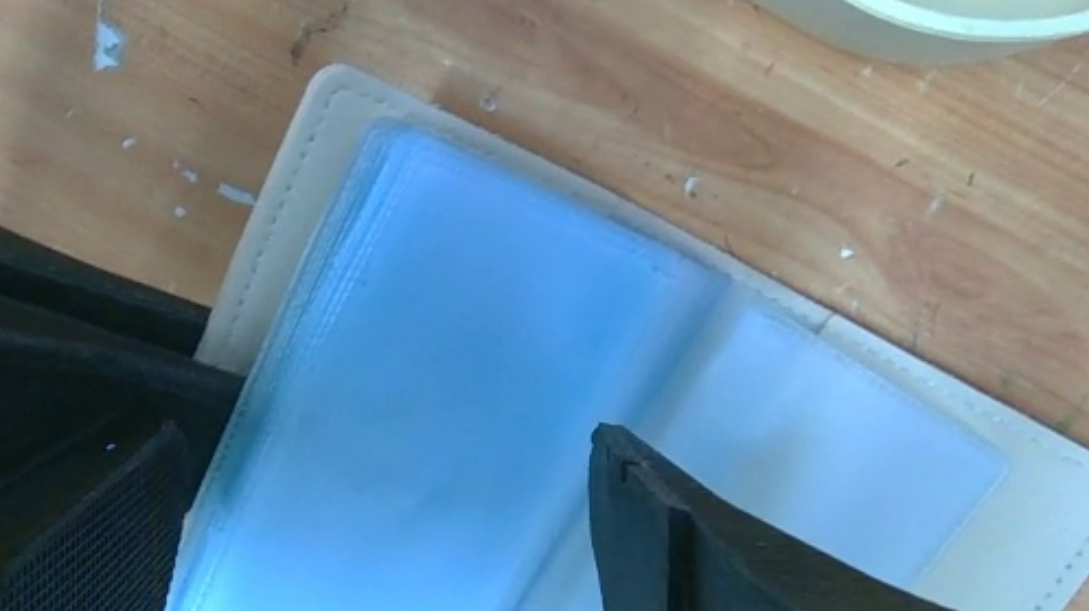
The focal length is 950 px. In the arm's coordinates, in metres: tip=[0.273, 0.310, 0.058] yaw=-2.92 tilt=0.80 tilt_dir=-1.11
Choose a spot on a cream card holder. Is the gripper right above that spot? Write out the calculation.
Cream card holder: pixel (470, 309)
Spot straight below the gripper: (396, 442)
Error right in the image ≈ 0.011 m
Error up in the image ≈ 0.022 m
Image right, in the arm's axes = (cos(yaw), sin(yaw)) = (cos(-2.92), sin(-2.92)) = (-0.976, -0.220)
Image up, in the arm's axes = (-sin(yaw), cos(yaw)) = (0.220, -0.976)
Move = error right × image right + error up × image up = 0.011 × (-0.976, -0.220) + 0.022 × (0.220, -0.976) = (-0.006, -0.024) m
New position = tip + move = (0.273, 0.310) + (-0.006, -0.024) = (0.267, 0.286) m
Length of the move = √((-0.006)² + (-0.024)²) = 0.025 m
Lined up (within 0.02 m)? 0.025 ≥ 0.02, so no
